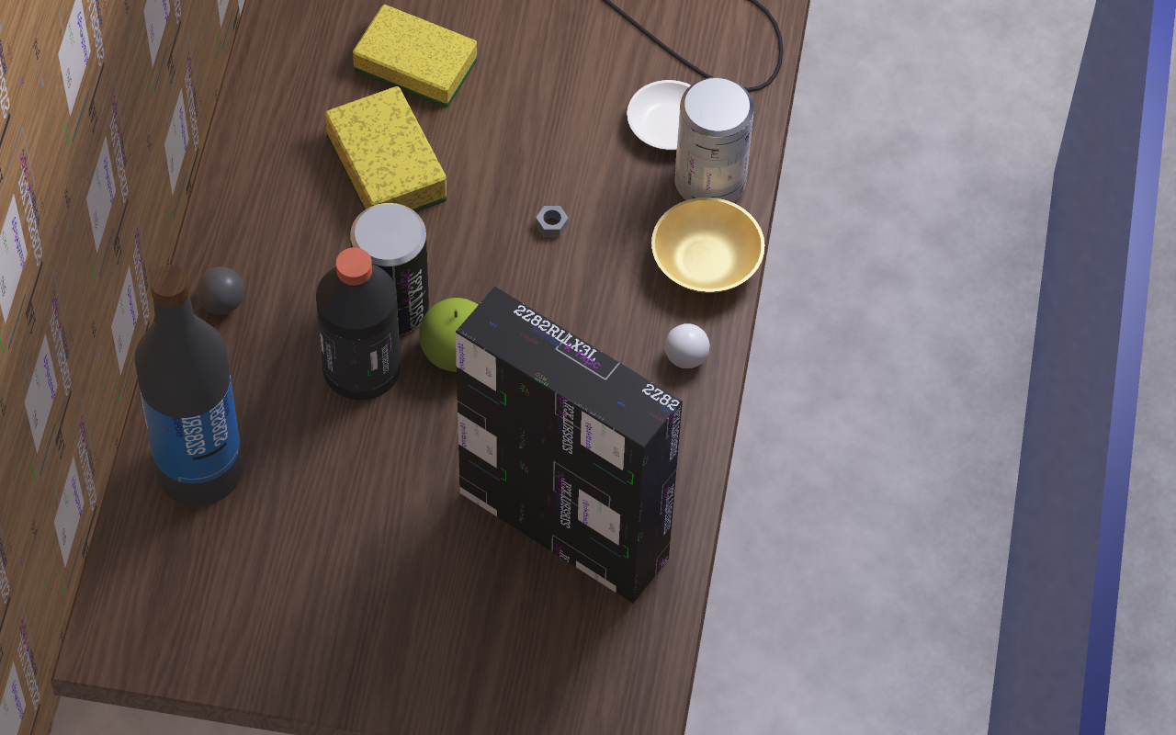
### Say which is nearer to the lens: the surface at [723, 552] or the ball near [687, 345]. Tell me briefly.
Closer: the ball near [687, 345]

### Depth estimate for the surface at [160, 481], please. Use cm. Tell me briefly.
285 centimeters or so.

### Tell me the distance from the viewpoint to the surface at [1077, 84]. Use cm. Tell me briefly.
Looks like 387 centimeters.

